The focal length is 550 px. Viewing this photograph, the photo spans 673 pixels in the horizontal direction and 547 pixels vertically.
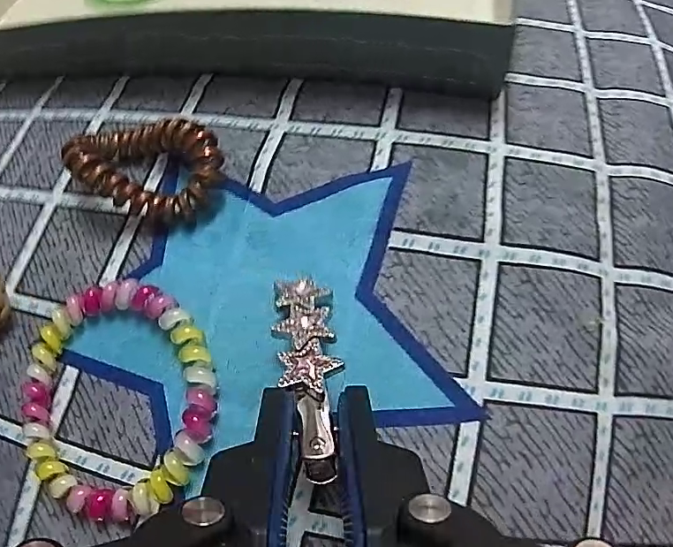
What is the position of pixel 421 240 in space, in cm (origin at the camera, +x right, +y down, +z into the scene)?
(2.6, -1.0, 16.7)

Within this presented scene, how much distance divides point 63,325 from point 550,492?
0.152 m

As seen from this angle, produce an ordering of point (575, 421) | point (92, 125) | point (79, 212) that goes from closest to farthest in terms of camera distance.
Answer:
point (575, 421) → point (79, 212) → point (92, 125)

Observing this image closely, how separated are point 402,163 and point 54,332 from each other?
0.128m

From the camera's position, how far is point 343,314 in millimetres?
157

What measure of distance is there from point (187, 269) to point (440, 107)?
0.108 metres

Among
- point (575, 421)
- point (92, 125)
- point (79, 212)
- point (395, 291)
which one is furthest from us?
point (92, 125)

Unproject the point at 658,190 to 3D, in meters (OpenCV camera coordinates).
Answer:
(0.117, -0.030, 0.171)

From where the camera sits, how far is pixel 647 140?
0.183m

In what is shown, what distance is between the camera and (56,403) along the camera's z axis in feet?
0.484

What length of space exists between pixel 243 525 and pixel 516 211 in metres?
0.133

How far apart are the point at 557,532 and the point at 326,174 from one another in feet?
0.433

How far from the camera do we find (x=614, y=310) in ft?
0.497

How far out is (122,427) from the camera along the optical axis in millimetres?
144

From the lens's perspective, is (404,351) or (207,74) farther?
(207,74)

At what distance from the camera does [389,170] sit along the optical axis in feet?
0.593

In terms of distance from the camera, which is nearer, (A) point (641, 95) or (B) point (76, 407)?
(B) point (76, 407)

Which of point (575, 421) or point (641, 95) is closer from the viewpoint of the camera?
point (575, 421)

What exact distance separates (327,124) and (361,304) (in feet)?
0.241

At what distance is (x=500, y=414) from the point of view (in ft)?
0.458

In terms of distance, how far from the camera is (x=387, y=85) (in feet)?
0.657

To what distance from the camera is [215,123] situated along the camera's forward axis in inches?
7.80

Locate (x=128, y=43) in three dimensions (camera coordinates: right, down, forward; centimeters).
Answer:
(-8.6, -9.6, 20.0)
